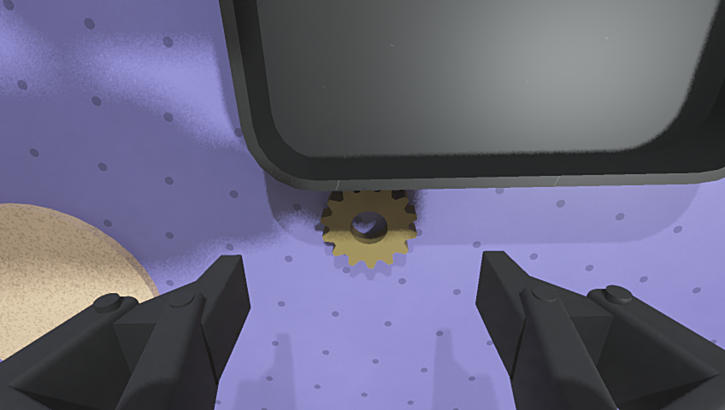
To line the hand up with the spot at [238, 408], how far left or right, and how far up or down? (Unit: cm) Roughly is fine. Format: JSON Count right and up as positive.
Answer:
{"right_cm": -7, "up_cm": -12}
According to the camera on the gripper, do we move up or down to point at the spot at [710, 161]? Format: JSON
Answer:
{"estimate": "up"}
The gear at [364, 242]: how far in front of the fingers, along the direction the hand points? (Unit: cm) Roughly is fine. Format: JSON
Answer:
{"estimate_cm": 4}
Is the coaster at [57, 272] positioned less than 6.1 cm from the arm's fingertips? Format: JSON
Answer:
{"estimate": false}
